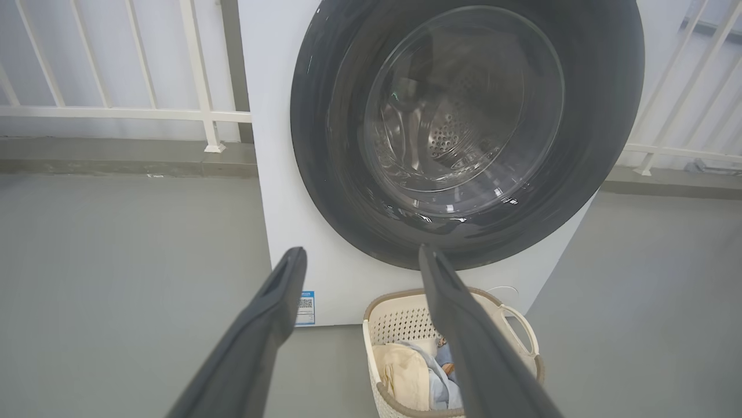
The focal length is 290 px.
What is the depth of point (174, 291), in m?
0.67
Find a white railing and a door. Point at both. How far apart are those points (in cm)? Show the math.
White railing: pixel (115, 112), depth ~ 103.7 cm
Door: pixel (325, 173), depth ~ 40.3 cm
Difference across the image ~ 93.6 cm
Depth difference = 103.7 - 40.3 = 63.4 cm
Straight-line distance = sqrt(difference across the image**2 + depth difference**2) = sqrt(93.6**2 + 63.4**2) = 113.1 cm
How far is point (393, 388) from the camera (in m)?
0.47
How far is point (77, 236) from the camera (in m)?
0.78
